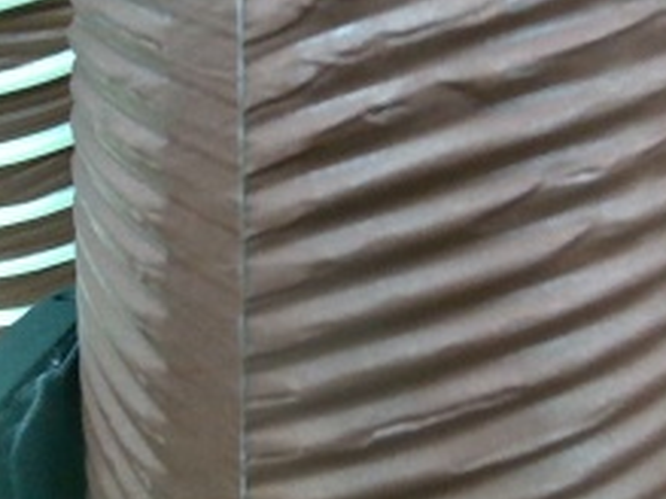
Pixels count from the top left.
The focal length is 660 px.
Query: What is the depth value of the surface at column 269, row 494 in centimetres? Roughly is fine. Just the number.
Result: 5
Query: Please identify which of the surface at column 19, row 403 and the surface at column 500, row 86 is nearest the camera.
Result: surface at column 500, row 86
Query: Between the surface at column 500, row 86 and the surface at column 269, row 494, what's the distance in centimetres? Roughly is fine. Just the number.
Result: 4
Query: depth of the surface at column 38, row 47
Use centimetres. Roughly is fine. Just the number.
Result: 12
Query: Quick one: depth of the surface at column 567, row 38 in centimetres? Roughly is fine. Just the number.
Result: 5
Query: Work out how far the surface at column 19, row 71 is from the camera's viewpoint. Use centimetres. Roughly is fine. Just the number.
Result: 12
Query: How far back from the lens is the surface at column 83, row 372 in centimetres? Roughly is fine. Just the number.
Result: 7
